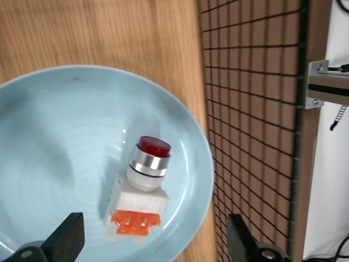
Judging from the image, how far is pixel [119, 37] from the small white-and-orange red button at [140, 192]?
109mm.
Find the distance between pixel [140, 242] and the glossy pale blue plate at [24, 152].
115mm.
Where along the depth axis is the glossy pale blue plate at [24, 152], counting from the camera?
166mm.
